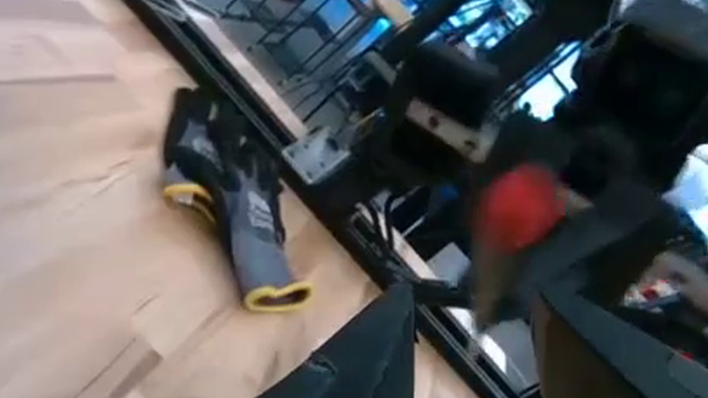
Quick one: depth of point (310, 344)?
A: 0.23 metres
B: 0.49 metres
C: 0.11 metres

B

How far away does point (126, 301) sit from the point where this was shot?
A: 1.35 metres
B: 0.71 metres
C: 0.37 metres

C

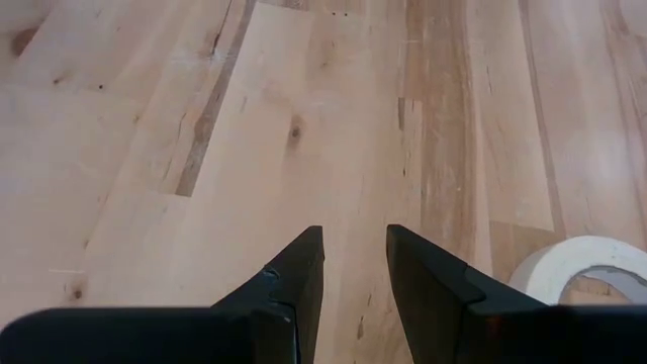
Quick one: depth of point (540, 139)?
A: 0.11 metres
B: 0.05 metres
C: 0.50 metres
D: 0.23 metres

D

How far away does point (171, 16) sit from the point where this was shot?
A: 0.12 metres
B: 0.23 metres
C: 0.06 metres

B

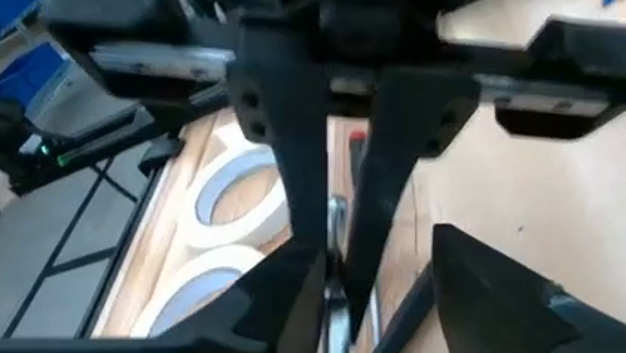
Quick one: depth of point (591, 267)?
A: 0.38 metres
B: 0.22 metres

B

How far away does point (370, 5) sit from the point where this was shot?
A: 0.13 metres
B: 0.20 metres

A

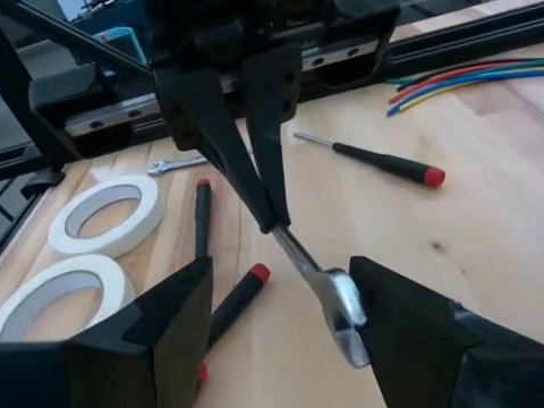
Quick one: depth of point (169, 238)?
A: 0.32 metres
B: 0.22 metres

A

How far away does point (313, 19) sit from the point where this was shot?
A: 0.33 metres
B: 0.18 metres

B

